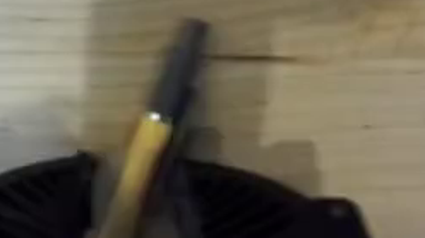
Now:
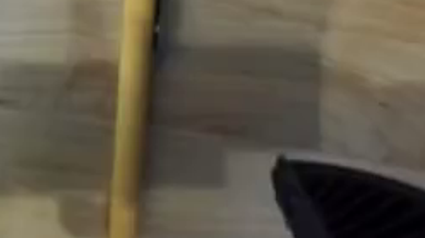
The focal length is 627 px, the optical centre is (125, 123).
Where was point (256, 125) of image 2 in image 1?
out of view
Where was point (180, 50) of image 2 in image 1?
out of view
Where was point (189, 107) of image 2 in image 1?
out of view
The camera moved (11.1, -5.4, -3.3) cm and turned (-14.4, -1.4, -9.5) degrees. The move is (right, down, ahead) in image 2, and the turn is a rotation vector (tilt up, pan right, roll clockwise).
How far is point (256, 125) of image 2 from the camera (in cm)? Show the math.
Match in image 1: out of view, so can't triangulate
Depth ≈ 22.4 cm
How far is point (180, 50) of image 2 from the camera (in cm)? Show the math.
Match in image 1: out of view, so can't triangulate
Depth ≈ 21.6 cm
